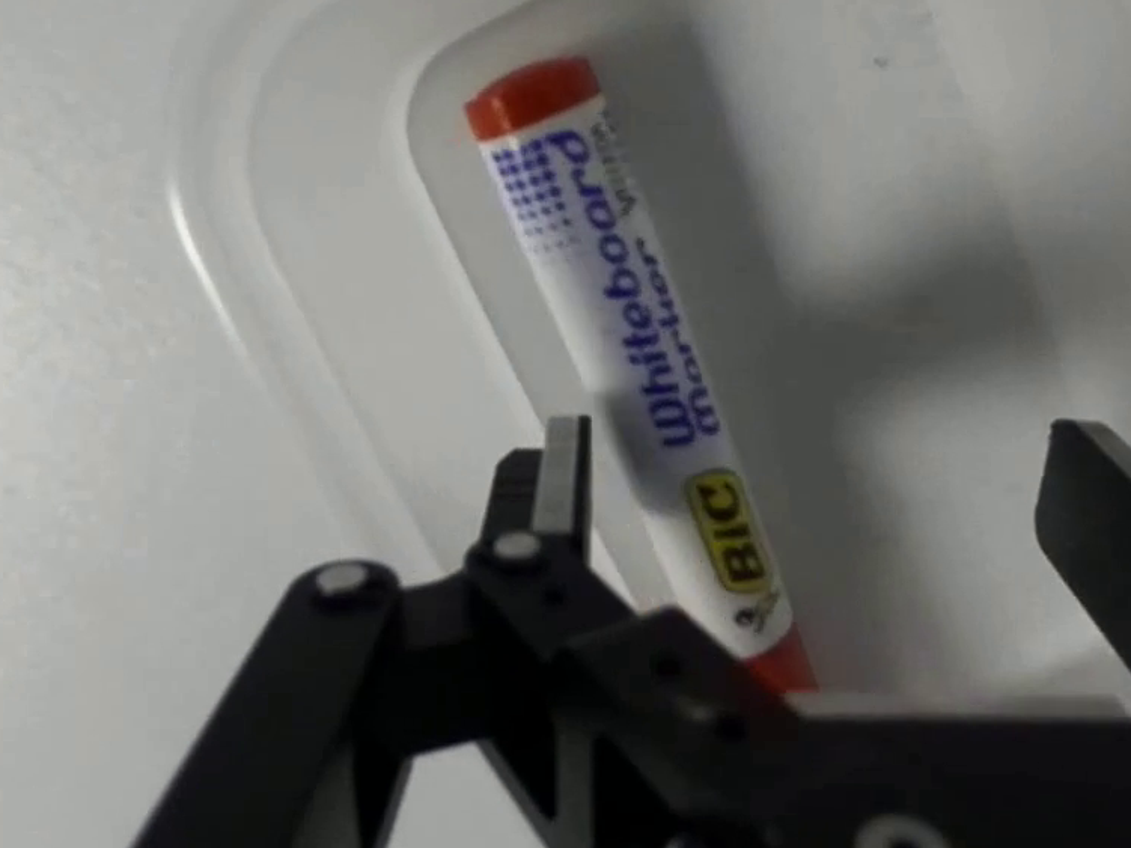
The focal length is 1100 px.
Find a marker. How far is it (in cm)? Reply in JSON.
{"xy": [539, 112], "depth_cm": 15.9}
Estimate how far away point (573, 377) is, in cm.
18.5
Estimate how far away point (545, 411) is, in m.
0.187
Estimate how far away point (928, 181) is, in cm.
17.4
